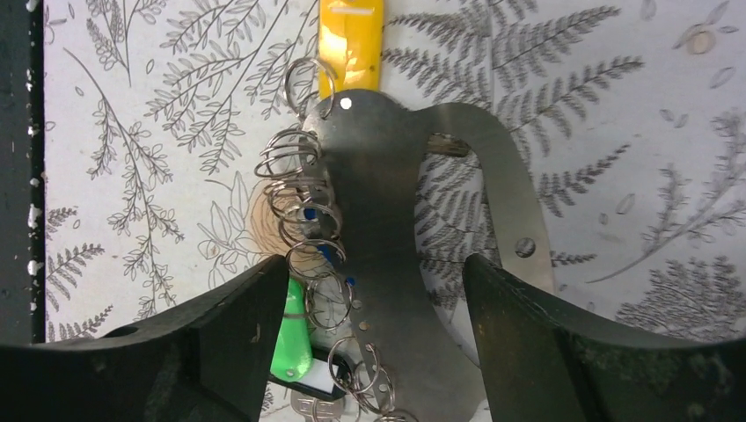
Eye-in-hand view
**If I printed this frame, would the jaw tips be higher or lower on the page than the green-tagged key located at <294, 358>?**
Higher.

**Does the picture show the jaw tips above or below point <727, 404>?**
Above.

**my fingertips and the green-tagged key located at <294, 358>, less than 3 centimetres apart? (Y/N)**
N.

